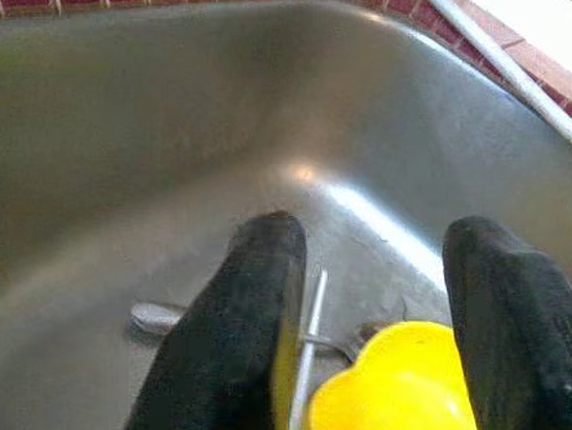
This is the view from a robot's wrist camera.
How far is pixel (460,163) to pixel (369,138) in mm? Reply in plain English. The straight-line distance between pixel (460,163) and pixel (369,138) is 64 millimetres.
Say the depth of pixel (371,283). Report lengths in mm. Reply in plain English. Measured from the camera, pixel (371,283) is 331 millimetres away.
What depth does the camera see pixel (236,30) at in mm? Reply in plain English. Pixel (236,30) lies at roughly 260 millimetres from the camera.
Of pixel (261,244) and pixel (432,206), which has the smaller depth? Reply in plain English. Of pixel (261,244) and pixel (432,206), the lower depth value goes to pixel (261,244).
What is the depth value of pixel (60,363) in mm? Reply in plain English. In camera coordinates, pixel (60,363) has a depth of 247 millimetres.
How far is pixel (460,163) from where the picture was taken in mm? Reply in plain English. From the viewpoint of this photo, pixel (460,163) is 306 millimetres away.
